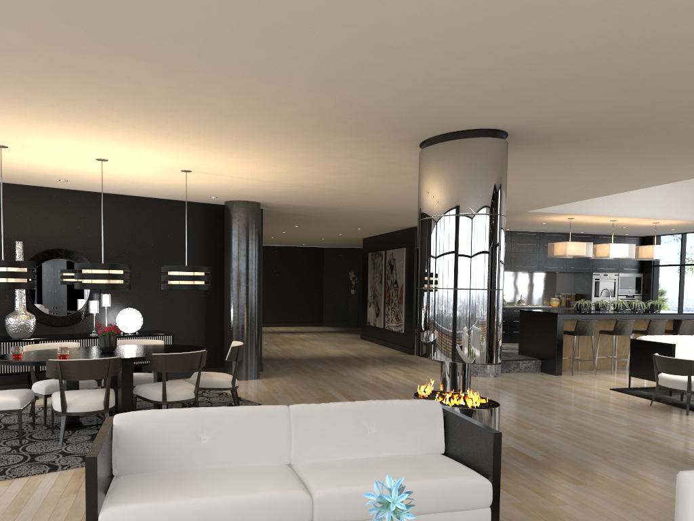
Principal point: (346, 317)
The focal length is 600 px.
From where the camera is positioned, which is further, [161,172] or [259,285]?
[259,285]

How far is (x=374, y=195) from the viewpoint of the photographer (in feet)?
27.1

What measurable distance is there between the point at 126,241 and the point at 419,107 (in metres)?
5.84

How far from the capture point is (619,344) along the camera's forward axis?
11.2 meters

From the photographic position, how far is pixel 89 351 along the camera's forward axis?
6.20 meters

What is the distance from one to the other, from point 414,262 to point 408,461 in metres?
9.54

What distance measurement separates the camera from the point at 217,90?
3.83 metres

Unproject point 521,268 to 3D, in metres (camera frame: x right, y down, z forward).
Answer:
(3.90, -1.11, 13.38)

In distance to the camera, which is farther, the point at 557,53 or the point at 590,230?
the point at 590,230

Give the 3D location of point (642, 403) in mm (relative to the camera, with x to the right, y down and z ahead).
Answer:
(3895, 1123, 7877)

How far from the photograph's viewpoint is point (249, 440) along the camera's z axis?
132 inches

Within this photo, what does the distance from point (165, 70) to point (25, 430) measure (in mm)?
4124

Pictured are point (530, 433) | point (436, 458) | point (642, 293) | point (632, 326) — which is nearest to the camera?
point (436, 458)

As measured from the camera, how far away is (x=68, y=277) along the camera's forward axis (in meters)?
8.17

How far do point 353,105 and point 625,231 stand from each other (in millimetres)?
10897

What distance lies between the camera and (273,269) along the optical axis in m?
20.1

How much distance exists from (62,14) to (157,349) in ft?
13.9

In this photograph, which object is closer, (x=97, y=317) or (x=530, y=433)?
(x=530, y=433)

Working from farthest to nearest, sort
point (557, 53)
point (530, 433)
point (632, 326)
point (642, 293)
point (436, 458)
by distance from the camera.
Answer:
point (642, 293) → point (632, 326) → point (530, 433) → point (436, 458) → point (557, 53)

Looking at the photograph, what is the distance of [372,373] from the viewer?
10.1 meters

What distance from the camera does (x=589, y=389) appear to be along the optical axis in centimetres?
885

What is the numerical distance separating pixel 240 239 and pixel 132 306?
185 cm

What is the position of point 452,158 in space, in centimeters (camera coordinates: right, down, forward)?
(84, -127, 478)
